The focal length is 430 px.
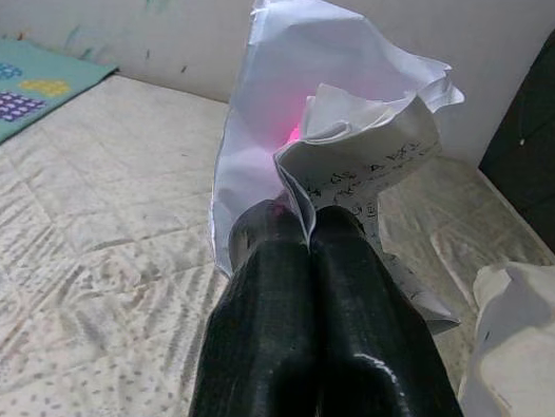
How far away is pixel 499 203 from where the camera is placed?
3.836 ft

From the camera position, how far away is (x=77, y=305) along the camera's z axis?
1.782 ft

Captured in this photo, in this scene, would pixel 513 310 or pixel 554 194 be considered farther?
pixel 554 194

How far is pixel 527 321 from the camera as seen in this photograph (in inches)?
21.95

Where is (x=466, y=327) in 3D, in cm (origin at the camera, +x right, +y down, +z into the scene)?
(30.9, 19.5, 71.6)

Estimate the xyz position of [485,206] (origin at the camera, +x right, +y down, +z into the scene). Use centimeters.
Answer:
(54.0, -0.6, 113.5)

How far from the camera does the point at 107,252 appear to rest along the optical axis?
2.096 feet

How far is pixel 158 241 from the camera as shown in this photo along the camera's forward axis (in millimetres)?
690

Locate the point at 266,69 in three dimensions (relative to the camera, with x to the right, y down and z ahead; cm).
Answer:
(-0.3, -3.5, 10.7)

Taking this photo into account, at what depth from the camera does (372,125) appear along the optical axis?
9.5cm

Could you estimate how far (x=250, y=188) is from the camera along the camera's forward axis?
0.375ft

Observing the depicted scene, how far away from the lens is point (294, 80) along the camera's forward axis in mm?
109

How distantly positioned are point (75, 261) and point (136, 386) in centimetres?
22.5

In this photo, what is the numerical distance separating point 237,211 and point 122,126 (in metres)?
0.975

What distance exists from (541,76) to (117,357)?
1.237 metres

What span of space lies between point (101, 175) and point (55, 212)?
14.2cm

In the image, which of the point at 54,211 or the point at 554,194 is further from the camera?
the point at 554,194

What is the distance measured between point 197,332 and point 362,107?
50.8 centimetres

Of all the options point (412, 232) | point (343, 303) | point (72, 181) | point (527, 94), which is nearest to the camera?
point (343, 303)

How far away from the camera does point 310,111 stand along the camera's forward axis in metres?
0.106

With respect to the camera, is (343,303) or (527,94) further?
(527,94)

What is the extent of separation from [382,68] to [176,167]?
0.834 m

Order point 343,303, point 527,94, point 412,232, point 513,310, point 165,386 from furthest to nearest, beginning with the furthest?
point 527,94
point 412,232
point 513,310
point 165,386
point 343,303
